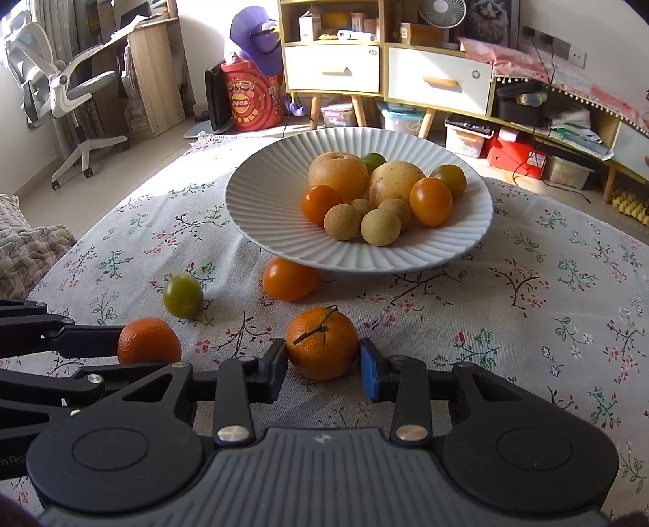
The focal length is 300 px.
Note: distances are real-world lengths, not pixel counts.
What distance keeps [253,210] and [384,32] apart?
0.976 meters

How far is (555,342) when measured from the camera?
0.154 metres

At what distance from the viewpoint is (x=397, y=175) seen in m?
0.216

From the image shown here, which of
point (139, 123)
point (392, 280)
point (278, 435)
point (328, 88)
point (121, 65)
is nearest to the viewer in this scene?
point (278, 435)

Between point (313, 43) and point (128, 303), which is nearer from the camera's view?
point (128, 303)

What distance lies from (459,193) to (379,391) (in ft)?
0.581

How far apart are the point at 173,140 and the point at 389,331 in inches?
62.45

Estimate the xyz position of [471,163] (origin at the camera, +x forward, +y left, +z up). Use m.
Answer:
(0.959, -0.552, 0.410)

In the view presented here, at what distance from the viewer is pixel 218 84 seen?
42.48 inches

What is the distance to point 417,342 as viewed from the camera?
167 mm

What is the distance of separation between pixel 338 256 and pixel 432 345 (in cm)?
7.7

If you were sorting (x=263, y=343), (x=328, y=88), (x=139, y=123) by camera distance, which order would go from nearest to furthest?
(x=263, y=343)
(x=328, y=88)
(x=139, y=123)

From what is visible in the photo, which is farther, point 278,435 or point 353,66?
point 353,66

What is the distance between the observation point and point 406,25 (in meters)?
0.706

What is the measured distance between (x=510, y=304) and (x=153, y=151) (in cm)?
161.5

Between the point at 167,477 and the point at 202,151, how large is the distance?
0.405 metres

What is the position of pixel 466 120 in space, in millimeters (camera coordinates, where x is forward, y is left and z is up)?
(898, -522, 561)

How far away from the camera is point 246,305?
193mm

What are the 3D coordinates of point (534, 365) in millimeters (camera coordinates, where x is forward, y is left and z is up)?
(144, -129, -55)

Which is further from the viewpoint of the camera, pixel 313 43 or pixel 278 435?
pixel 313 43

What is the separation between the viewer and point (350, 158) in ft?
0.758

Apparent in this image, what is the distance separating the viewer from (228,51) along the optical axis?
103.4 centimetres

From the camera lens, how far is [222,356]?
0.168 metres
